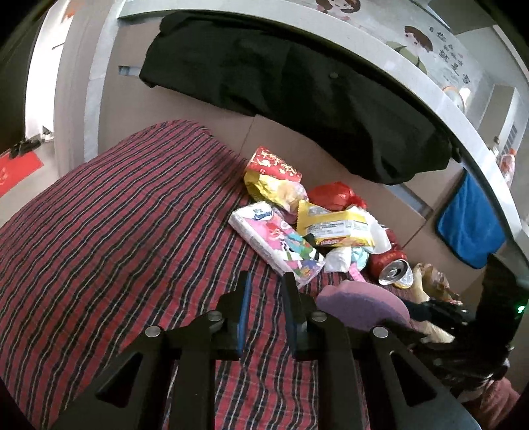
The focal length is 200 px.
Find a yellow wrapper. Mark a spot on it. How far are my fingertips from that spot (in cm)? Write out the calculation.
Where the fingertips would meet: at (265, 276), depth ≈ 13.1 cm
Yellow wrapper: at (346, 227), depth ≈ 23.9 cm
Ahead = object depth - fingertip depth = 23.9 - 13.1 = 10.8 cm
Right of the fingertips ≈ 10.1 cm
Down from the fingertips ≈ -3.0 cm
Total distance = √(ahead² + right² + down²) = √(10.8² + 10.1² + (-3.0)²) = 15.1 cm
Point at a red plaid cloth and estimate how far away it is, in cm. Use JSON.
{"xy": [131, 244], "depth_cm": 16.4}
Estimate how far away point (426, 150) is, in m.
0.260
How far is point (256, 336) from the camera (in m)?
0.149
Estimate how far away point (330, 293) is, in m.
0.182
